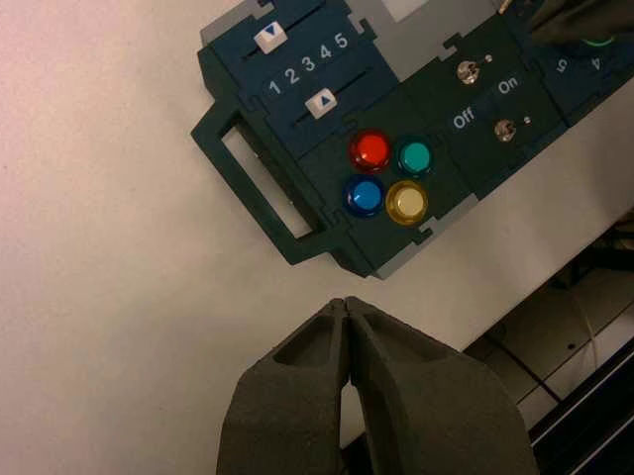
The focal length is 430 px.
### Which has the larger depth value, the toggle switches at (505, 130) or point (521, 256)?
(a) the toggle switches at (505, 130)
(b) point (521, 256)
(b) point (521, 256)

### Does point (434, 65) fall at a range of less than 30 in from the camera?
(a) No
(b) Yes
(b) Yes

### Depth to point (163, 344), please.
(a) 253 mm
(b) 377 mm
(b) 377 mm

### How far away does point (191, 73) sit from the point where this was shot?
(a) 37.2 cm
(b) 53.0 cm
(a) 37.2 cm

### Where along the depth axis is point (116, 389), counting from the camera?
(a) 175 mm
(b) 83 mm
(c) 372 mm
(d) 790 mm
(c) 372 mm

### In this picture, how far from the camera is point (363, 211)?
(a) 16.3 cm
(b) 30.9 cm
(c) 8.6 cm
(b) 30.9 cm

